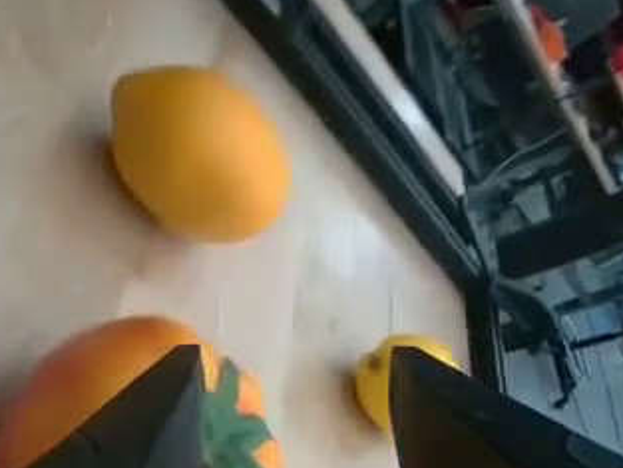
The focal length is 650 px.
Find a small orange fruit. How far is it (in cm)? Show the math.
Pixel: (200, 154)
Endpoints: (110, 154), (287, 154)
Size in pixels = 287 - 110 = 177 px
Physical size: about 6.8 cm
Distance from the camera = focal length * physical size / size in pixels = 650 * 6.8 / 177 = 25.0 cm
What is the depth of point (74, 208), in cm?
23.1
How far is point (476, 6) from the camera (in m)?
3.242
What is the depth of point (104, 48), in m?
0.276
